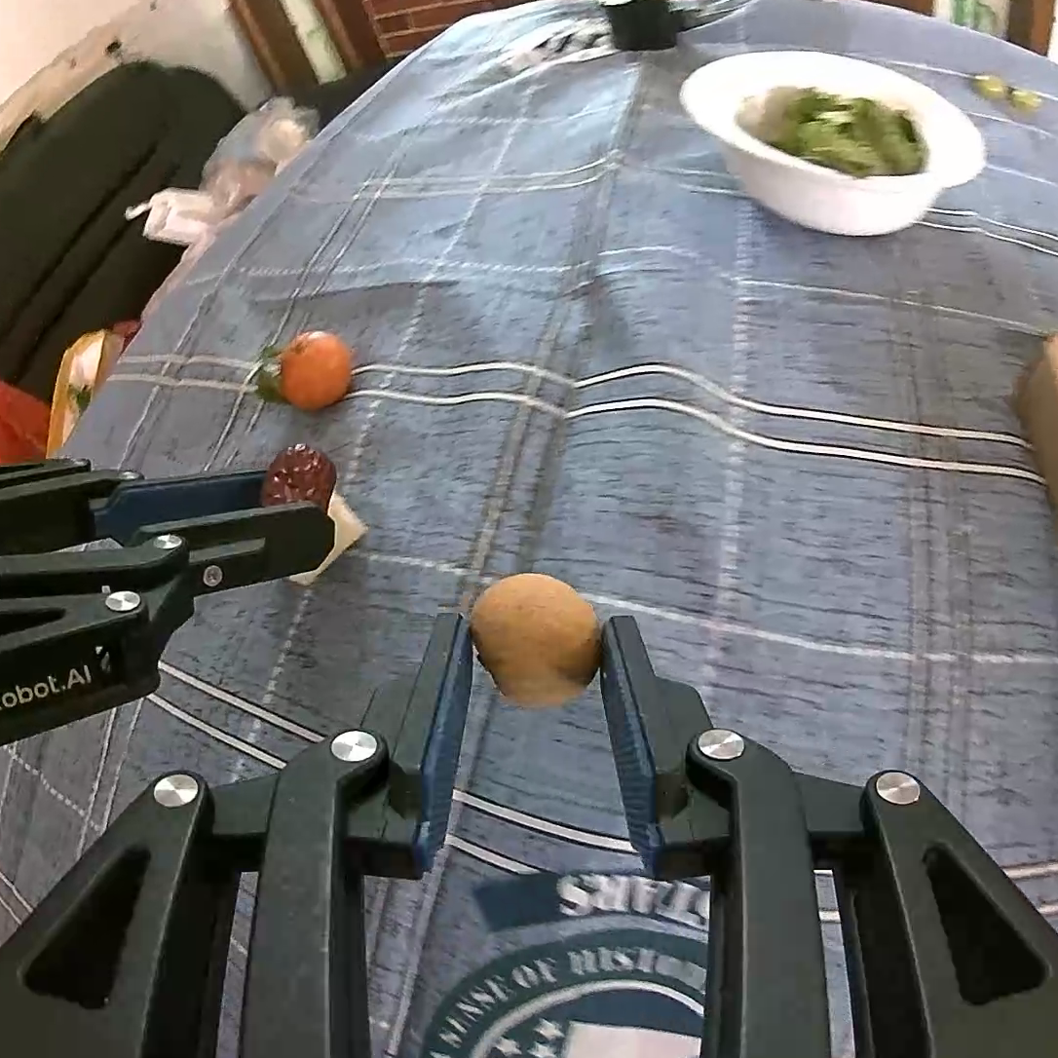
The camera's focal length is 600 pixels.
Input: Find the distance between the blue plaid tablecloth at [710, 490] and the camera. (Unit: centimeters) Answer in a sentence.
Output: The blue plaid tablecloth at [710, 490] lies at roughly 19.6 centimeters from the camera.
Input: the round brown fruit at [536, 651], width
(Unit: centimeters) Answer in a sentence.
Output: In reality, the round brown fruit at [536, 651] is 2.5 centimeters wide.
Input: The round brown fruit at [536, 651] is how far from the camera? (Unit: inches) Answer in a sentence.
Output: The camera sees the round brown fruit at [536, 651] at a depth of 4.5 inches.
